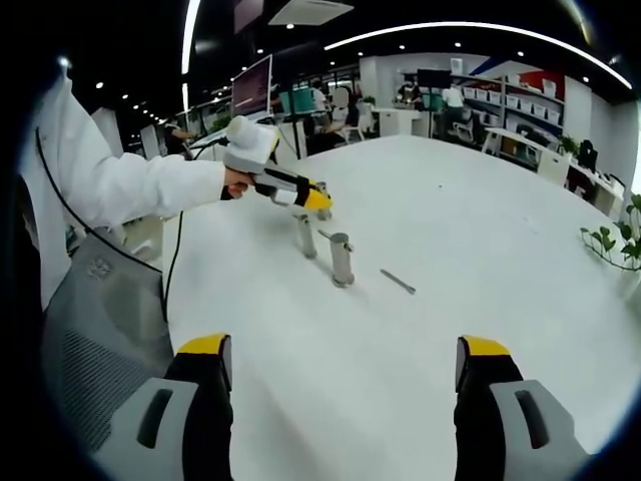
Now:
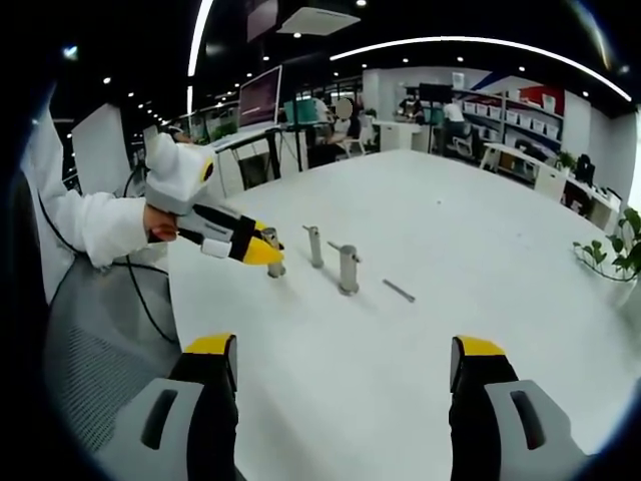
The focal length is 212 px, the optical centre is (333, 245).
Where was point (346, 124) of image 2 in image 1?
[344, 112]
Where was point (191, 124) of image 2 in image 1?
[189, 121]
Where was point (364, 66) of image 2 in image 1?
[360, 54]
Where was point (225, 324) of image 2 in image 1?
[218, 320]
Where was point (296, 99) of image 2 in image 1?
[293, 90]
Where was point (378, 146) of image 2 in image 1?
[377, 133]
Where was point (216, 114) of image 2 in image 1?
[213, 110]
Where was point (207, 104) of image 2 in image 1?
[204, 100]
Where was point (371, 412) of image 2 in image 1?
[366, 413]
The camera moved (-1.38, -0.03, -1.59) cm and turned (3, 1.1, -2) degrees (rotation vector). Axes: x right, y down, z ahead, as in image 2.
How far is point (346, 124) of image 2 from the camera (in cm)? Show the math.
Match in image 1: (344, 112)
Lens distortion: too large to triangulate
Estimated depth ≈ 246.4 cm
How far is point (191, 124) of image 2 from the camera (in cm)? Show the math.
Match in image 1: (189, 121)
Lens distortion: too large to triangulate
Estimated depth ≈ 373.4 cm
